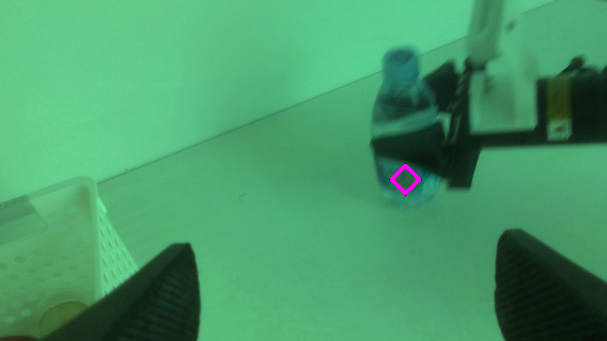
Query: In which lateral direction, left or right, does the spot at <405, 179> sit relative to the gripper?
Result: Horizontally, the spot at <405, 179> is offset from the gripper to the right.
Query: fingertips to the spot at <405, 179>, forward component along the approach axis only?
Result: Along the tool axis, the spot at <405, 179> sits beyond the tool tip by 30.9 cm.
